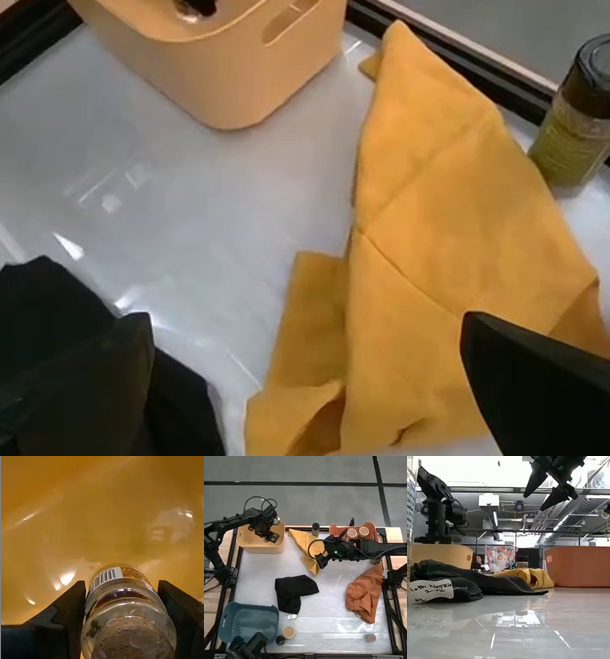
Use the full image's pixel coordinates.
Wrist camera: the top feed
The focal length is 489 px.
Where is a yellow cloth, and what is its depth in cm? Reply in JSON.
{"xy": [454, 263], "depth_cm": 29.2}
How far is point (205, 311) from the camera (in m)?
0.354
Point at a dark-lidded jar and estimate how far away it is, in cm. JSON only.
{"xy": [601, 105], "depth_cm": 26.0}
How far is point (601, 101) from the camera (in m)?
0.258
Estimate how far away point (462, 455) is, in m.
0.286
